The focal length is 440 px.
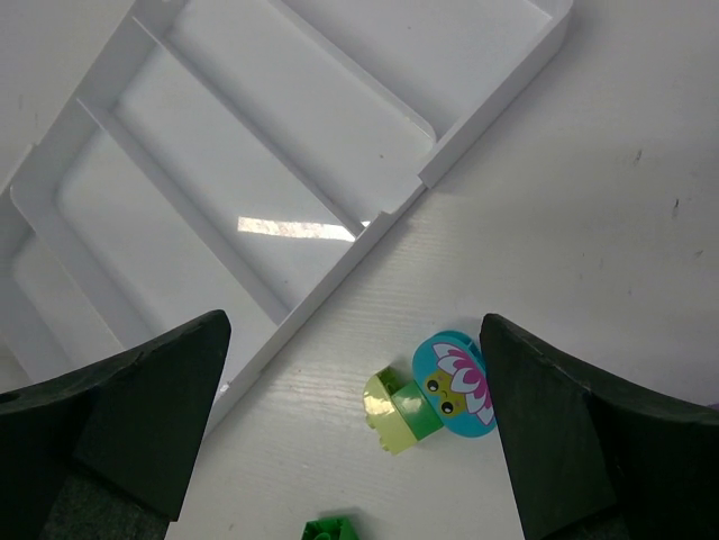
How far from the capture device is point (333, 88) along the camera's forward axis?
12.54 inches

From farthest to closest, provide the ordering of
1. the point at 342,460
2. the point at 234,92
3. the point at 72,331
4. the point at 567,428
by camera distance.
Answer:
the point at 72,331, the point at 234,92, the point at 342,460, the point at 567,428

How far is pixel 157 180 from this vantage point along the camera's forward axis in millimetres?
358

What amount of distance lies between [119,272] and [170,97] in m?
0.154

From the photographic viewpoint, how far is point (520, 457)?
11.0 cm

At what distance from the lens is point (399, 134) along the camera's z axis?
30.3 cm

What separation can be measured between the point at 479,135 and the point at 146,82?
0.931 ft

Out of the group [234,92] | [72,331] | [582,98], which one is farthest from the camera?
[72,331]

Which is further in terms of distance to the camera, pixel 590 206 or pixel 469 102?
pixel 469 102

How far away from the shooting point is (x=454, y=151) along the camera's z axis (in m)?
0.274

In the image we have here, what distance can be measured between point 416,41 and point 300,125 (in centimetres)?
10.0

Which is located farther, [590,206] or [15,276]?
[15,276]

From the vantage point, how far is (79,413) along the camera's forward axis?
0.246ft

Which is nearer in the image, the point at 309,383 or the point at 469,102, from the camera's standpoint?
the point at 469,102

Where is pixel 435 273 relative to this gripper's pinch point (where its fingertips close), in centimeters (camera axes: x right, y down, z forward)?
(5.0, -1.4, 14.7)

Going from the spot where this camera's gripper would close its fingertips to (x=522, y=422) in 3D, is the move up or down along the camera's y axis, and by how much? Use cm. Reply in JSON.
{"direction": "down", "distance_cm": 2.0}

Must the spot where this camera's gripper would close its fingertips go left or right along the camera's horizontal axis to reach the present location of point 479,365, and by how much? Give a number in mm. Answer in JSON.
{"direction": "right", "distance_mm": 70}

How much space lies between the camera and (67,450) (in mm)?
72

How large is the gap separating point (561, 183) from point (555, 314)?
8.1cm

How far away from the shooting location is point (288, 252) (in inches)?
12.84

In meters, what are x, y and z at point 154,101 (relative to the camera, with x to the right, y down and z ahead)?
(-0.180, -0.139, 0.368)

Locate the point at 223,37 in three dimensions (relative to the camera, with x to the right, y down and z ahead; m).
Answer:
(-0.116, -0.183, 0.349)

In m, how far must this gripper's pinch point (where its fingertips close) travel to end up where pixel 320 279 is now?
0.131

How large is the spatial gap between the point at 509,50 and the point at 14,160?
458 mm

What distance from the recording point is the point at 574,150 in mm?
272

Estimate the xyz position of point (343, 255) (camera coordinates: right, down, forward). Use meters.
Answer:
(-0.016, -0.007, 0.276)

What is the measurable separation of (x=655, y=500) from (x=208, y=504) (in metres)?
0.363
